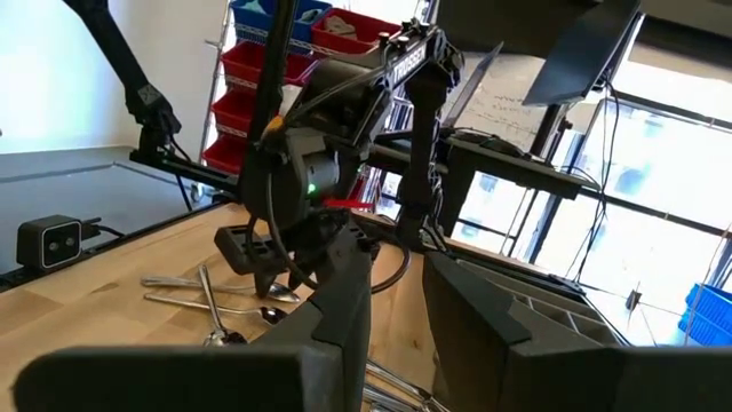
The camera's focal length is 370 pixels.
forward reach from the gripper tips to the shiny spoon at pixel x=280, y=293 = 31 cm
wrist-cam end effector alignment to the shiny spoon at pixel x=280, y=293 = 12 cm to the left and 21 cm down
